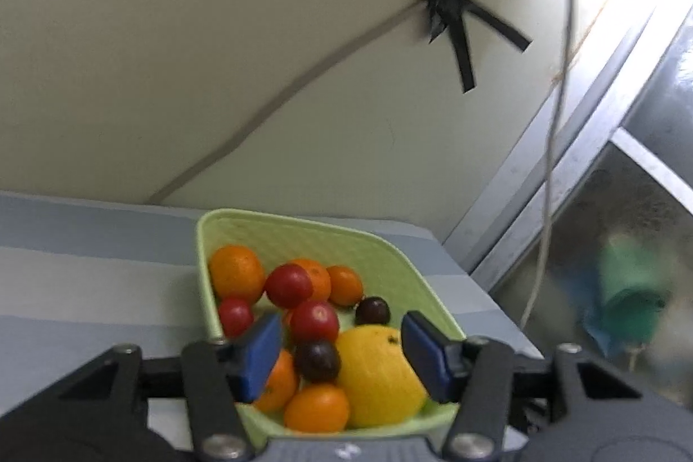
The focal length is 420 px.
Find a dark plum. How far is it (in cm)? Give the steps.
Pixel: (316, 361)
Opposite edges: (295, 364), (339, 360)
Apparent size = √((339 - 295)² + (364 - 360)²) = 44 px
Actual size ≈ 2.3 cm
Distance = focal length · actual size / apparent size = 420 · 2.3 / 44 = 22.0 cm
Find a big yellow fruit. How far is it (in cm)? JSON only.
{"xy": [379, 377], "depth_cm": 20.9}
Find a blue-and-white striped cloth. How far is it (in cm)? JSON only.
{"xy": [28, 276], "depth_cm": 20.2}
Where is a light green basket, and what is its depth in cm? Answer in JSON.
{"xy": [282, 226], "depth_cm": 29.6}
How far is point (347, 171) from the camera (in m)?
0.418
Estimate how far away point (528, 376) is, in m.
0.090
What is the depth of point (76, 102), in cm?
23.8
